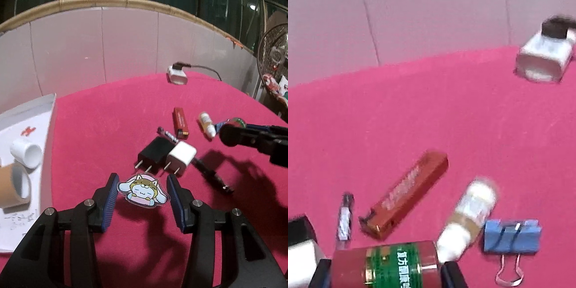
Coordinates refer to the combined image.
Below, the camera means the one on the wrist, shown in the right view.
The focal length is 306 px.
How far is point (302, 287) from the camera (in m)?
0.15
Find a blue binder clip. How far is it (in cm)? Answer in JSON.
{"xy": [513, 238], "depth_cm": 15.5}
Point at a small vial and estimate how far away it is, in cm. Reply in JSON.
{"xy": [345, 221], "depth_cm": 19.9}
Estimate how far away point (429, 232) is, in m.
0.19
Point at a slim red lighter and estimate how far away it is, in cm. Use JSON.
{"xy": [406, 196], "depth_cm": 19.8}
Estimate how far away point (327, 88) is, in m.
0.39
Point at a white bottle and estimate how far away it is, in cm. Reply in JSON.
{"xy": [468, 223], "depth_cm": 16.4}
